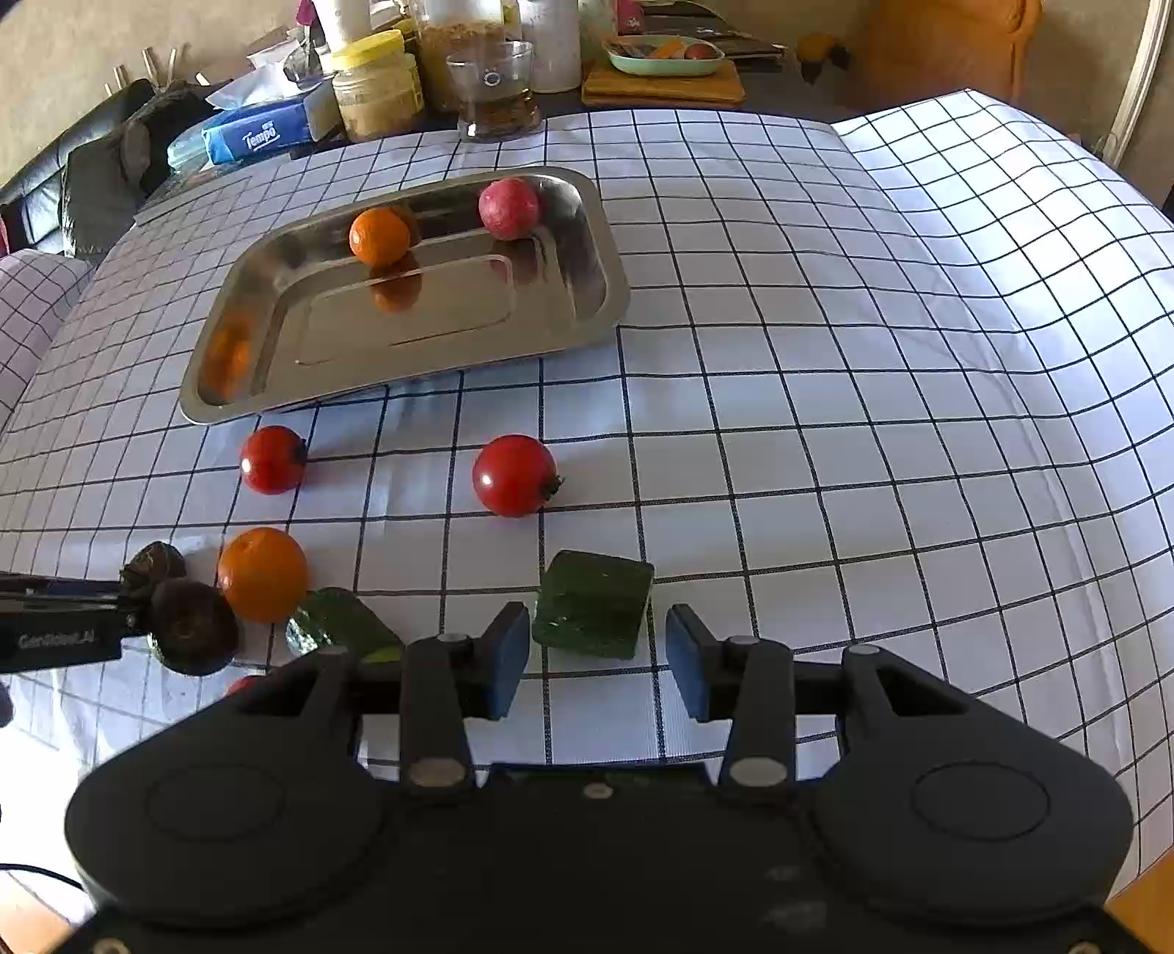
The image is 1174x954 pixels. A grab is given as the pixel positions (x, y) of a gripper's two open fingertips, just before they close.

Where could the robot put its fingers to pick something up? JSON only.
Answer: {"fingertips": [[497, 549], [539, 437]]}

